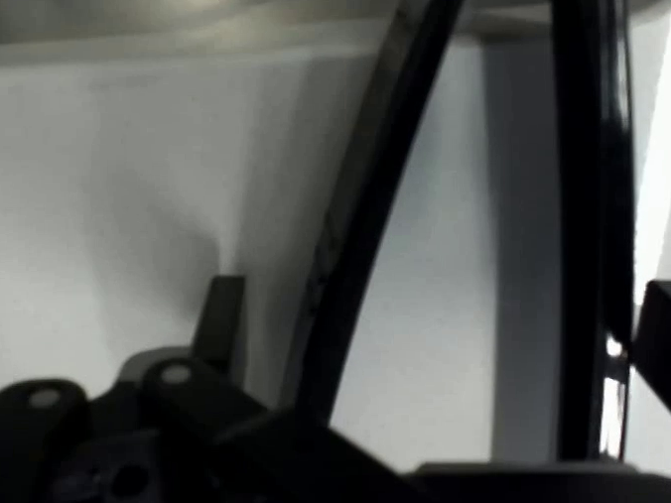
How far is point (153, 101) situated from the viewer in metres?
0.143

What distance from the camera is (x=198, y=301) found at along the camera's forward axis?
6.60 inches

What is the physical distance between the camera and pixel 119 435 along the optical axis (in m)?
0.110

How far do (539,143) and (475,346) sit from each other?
55 mm

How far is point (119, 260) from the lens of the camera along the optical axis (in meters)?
0.160

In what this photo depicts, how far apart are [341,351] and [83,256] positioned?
6.1 centimetres

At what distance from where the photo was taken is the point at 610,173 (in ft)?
0.478

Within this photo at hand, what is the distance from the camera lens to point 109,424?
11.0 centimetres

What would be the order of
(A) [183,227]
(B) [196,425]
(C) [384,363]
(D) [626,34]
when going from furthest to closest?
(C) [384,363]
(A) [183,227]
(D) [626,34]
(B) [196,425]

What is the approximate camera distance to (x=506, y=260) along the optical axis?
0.170 meters

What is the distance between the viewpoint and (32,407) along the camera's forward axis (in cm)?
10.2

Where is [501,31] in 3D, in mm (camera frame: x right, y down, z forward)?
(33, -43, 144)

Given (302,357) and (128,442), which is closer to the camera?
(128,442)

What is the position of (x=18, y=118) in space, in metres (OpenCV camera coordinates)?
(-0.063, -0.026, 0.141)

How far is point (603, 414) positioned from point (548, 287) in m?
0.031

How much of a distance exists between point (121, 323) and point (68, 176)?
0.127ft

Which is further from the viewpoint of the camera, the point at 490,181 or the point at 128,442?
the point at 490,181

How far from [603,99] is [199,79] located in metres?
0.078

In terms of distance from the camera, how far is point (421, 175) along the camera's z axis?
0.515ft

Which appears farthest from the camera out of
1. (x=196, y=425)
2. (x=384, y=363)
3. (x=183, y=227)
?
(x=384, y=363)

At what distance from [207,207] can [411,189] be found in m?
0.044

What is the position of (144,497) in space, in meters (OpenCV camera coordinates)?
(-0.031, 0.039, 0.116)

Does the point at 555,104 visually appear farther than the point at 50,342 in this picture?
No
